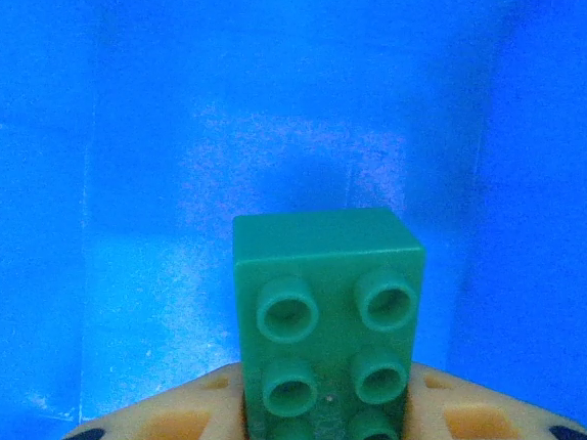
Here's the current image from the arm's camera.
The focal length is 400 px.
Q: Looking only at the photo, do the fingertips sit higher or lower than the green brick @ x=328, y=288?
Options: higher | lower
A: lower
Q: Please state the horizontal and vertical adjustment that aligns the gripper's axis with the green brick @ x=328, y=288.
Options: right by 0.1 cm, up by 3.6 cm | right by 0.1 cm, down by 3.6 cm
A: right by 0.1 cm, up by 3.6 cm
